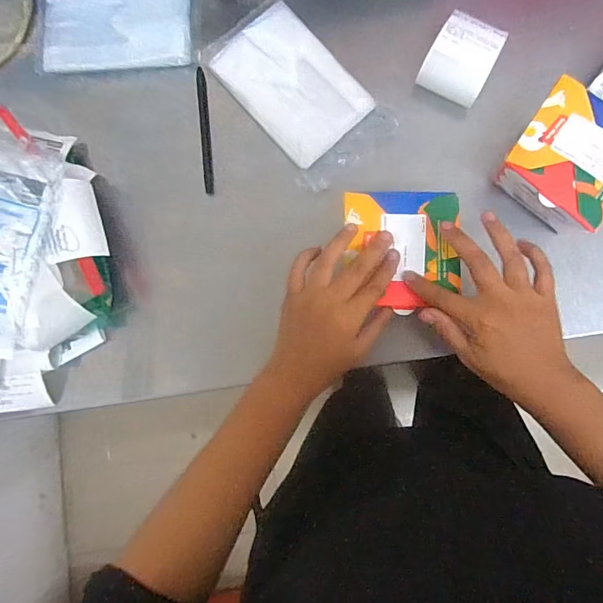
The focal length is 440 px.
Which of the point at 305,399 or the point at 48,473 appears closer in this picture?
the point at 305,399

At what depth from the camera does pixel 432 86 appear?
42.1 cm

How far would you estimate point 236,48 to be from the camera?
45.4 cm

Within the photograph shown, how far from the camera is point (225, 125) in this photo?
463mm

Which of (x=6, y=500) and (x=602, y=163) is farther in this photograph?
(x=6, y=500)

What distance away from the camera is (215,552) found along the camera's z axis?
0.352 metres

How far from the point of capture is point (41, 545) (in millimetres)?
1302

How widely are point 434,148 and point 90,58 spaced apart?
367 millimetres

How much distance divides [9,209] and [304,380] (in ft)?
0.965

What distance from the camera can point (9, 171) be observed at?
1.357ft

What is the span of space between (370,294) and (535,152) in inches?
7.44

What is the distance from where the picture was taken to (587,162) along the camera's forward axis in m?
0.348

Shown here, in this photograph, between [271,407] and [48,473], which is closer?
[271,407]

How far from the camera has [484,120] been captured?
43.7 cm

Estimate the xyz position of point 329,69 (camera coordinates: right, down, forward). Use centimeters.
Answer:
(3.2, -24.0, 44.3)

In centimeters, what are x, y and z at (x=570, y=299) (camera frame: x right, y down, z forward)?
(27.8, -0.2, 42.5)

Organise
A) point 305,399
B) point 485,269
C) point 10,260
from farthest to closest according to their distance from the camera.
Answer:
point 10,260, point 305,399, point 485,269

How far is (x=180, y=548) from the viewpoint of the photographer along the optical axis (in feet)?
1.115

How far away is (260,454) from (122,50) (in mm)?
423

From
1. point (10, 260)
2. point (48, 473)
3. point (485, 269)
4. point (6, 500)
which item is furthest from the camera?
point (48, 473)

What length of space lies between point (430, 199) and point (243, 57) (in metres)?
0.247

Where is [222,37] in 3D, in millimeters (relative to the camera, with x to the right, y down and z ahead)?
(-77, -273, 456)

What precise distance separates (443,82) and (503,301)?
23.4 cm
